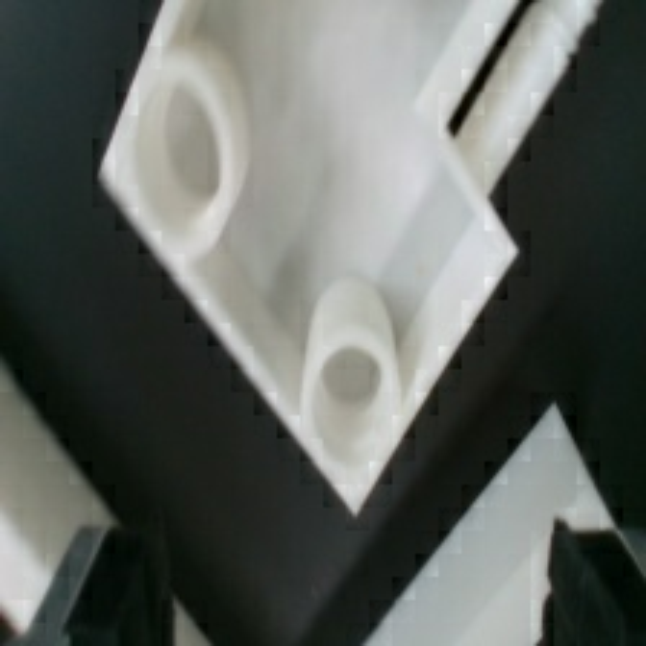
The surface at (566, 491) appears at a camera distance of 16.0 cm.
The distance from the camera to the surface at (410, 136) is 15.6 cm.
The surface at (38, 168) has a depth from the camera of 16.5 cm.
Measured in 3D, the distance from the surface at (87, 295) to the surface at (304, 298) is 8.3 cm.
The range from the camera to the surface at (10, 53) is 15.6 cm.
